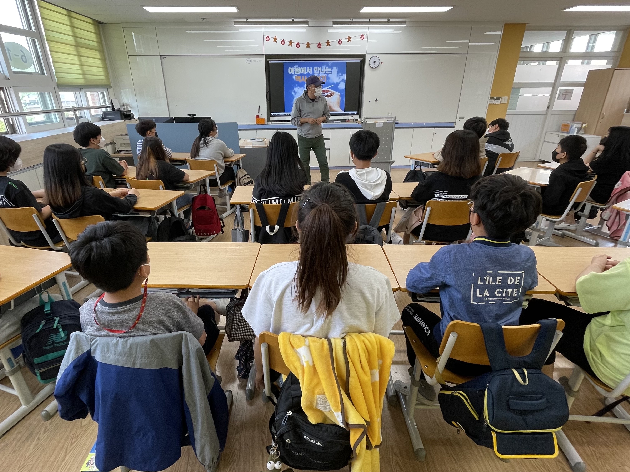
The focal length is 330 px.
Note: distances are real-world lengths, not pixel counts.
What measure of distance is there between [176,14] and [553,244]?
584cm

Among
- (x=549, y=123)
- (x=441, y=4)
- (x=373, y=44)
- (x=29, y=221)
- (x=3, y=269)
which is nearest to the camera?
(x=3, y=269)

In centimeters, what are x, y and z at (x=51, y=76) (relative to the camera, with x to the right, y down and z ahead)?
(-345, -208, 408)

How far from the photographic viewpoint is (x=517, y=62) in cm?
635

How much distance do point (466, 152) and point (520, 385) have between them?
1605 mm

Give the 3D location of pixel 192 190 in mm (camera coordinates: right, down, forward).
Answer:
(-1565, -575, 4069)

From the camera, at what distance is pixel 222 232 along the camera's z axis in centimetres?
354

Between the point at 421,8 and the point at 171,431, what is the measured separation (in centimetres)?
574

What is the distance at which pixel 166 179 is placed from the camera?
3175 mm

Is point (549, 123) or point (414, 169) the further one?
point (549, 123)

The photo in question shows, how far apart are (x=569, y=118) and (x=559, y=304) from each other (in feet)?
23.1

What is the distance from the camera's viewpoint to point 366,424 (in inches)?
39.2

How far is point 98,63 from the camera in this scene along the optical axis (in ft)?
17.3

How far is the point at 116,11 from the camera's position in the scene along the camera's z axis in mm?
4542

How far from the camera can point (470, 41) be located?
19.4 feet

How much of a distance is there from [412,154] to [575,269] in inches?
158

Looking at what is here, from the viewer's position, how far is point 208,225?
2951 millimetres

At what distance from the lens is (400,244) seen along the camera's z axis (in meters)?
2.29

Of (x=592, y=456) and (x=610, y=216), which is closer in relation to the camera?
(x=592, y=456)

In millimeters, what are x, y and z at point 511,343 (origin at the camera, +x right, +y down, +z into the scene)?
(656, 362, 1146)

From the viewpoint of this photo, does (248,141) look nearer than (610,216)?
No

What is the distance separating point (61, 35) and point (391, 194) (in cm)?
506

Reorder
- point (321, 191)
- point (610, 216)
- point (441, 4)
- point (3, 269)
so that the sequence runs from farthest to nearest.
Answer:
point (441, 4)
point (610, 216)
point (3, 269)
point (321, 191)
